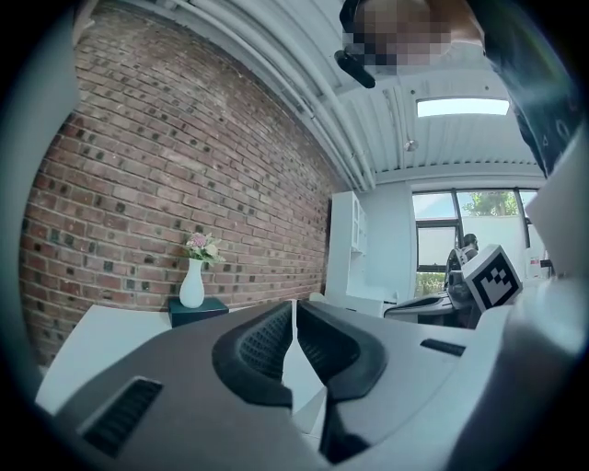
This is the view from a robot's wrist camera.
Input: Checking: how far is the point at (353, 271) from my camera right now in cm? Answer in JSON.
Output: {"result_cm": 204.7}
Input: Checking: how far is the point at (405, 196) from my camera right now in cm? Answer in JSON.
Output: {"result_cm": 225.0}
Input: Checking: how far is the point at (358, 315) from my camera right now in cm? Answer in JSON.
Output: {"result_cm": 7.1}
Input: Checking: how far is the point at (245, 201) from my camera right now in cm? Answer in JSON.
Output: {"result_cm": 83.4}
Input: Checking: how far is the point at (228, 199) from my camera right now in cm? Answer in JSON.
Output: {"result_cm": 74.7}
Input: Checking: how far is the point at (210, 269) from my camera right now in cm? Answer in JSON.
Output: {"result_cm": 65.8}
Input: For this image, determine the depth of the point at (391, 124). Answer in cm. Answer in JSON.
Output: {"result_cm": 146.1}
